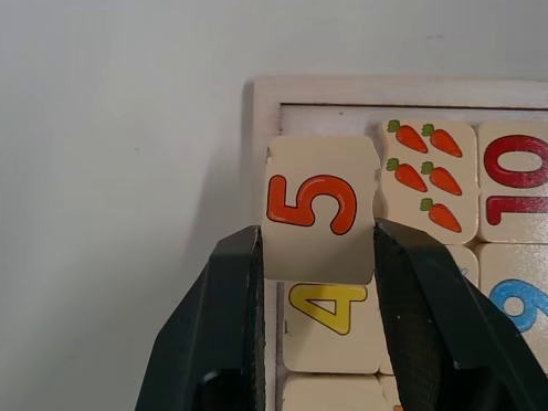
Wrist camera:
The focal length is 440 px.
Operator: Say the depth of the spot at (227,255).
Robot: about 8.3cm
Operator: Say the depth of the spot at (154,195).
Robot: about 12.6cm
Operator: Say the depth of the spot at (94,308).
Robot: about 12.4cm
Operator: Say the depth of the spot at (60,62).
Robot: about 12.9cm
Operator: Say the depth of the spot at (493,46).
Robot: about 12.9cm
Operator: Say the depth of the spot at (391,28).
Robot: about 12.9cm
